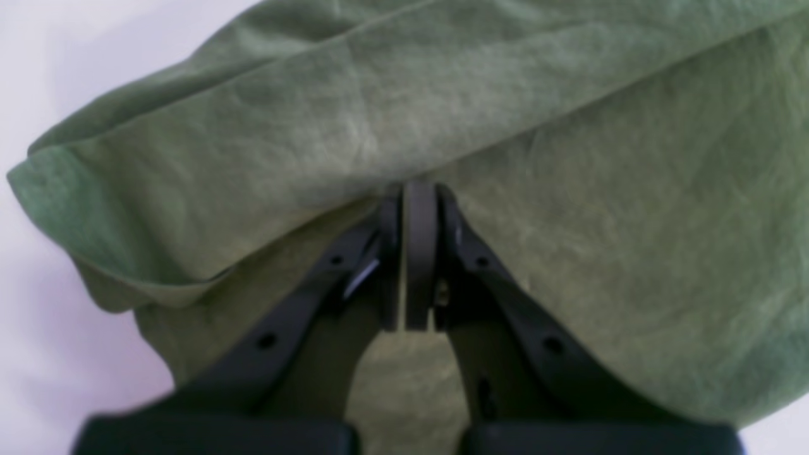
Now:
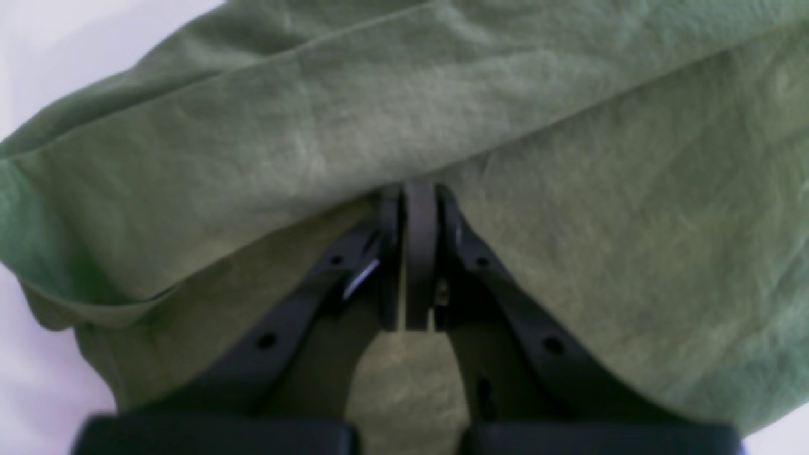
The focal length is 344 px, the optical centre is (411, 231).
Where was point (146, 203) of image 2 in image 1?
[201, 186]
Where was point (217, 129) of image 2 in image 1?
[267, 114]
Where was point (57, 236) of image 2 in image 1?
[118, 219]
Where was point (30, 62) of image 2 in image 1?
[82, 56]
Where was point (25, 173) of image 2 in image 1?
[83, 160]
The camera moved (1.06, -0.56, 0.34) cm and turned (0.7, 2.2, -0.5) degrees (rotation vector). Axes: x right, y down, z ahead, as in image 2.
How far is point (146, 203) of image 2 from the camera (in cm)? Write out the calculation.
In image 1: (201, 186)
Lens distortion: small
With the camera's turn undone = (201, 186) rotated by (-0.7, -2.2, 0.5) degrees = (183, 187)
Shift in x = 183 - 146 = 37 px
Pixels from centre = 183 - 411 = -228 px
Depth = (focal length * move right - pixels from centre * move ahead) / shift = (344 * 1.06 - (-228) * 0.34) / 37 = (364.64 - (-77.52)) / 37 = 442.16 / 37 = 12.0 cm
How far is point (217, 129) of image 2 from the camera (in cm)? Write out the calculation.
In image 1: (267, 114)
Lens distortion: small
With the camera's turn undone = (267, 114) rotated by (-0.7, -2.2, 0.5) degrees = (253, 115)
Shift in x = 253 - 217 = 36 px
Pixels from centre = 253 - 411 = -158 px
Depth = (focal length * move right - pixels from centre * move ahead) / shift = (344 * 1.06 - (-158) * 0.34) / 36 = (364.64 - (-53.72)) / 36 = 418.36 / 36 = 11.6 cm
